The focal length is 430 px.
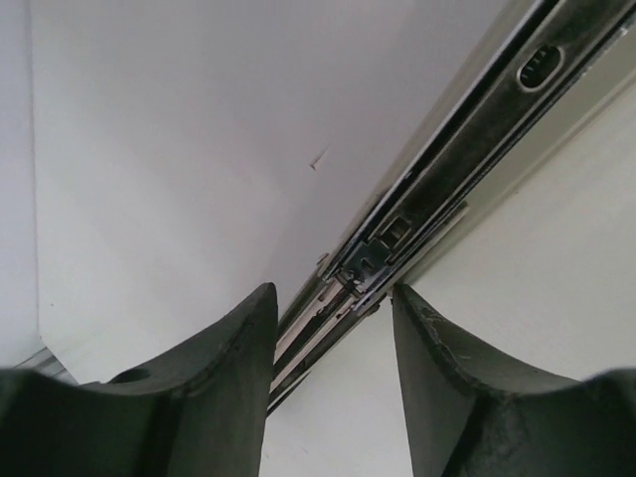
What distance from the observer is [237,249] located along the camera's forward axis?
0.210m

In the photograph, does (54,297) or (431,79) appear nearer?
(431,79)

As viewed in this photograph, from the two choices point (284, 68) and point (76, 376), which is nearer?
point (284, 68)

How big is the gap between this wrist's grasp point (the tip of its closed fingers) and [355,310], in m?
0.014

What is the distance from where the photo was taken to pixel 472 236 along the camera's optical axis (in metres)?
0.134

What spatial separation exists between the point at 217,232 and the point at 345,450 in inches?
5.37

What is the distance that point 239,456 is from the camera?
92mm

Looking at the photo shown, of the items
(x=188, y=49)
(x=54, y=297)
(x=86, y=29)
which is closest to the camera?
(x=188, y=49)

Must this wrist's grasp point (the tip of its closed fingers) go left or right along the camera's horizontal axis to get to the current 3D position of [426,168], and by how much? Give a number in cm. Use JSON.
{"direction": "right", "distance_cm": 2.3}

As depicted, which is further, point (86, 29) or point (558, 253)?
point (86, 29)

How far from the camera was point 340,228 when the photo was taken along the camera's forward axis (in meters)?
0.166

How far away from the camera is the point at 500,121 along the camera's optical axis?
0.098 m

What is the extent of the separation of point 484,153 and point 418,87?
3.3 centimetres

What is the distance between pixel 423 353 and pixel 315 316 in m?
0.080

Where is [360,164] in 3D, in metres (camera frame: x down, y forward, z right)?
(-0.026, 0.148, 0.015)

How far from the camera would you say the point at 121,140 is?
0.228 meters

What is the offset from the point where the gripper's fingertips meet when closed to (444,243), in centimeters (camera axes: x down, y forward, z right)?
(-1.7, -0.8, 3.7)

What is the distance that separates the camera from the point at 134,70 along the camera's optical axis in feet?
0.646

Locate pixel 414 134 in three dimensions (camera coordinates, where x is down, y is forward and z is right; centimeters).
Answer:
(-3.2, 13.1, 3.0)

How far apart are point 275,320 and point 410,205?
0.188 ft

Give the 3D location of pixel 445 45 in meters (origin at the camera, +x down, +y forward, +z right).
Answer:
(-0.053, 0.115, 0.035)

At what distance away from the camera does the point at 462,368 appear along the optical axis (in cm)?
7.4

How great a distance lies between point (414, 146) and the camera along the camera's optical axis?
133mm

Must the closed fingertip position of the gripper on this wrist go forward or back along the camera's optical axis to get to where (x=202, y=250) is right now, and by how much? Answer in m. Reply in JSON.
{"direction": "forward", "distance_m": 0.079}

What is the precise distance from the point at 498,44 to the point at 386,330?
112 millimetres

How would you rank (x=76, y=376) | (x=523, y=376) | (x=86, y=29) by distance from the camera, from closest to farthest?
(x=523, y=376) < (x=86, y=29) < (x=76, y=376)

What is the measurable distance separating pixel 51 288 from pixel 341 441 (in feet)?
1.021
